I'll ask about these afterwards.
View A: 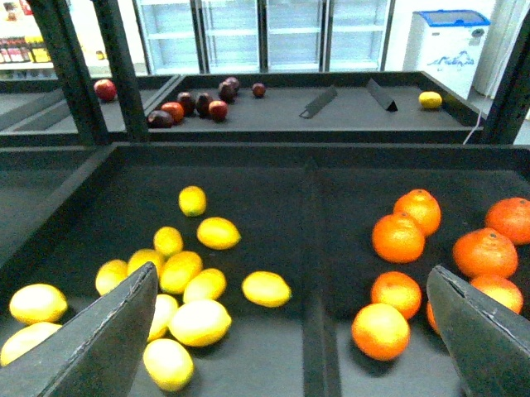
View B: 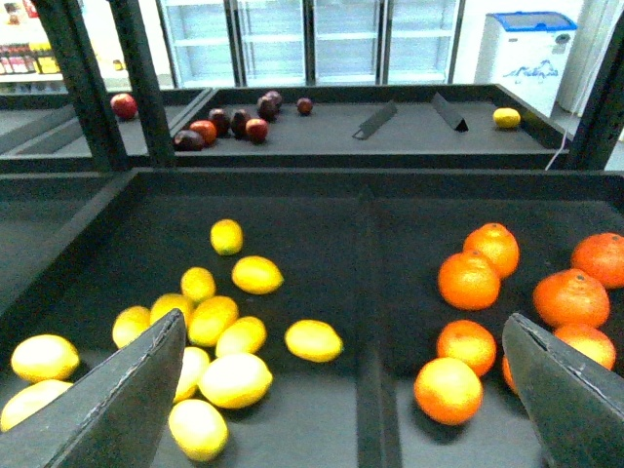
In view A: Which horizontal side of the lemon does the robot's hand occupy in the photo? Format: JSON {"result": "right"}
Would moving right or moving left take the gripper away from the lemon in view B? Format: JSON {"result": "right"}
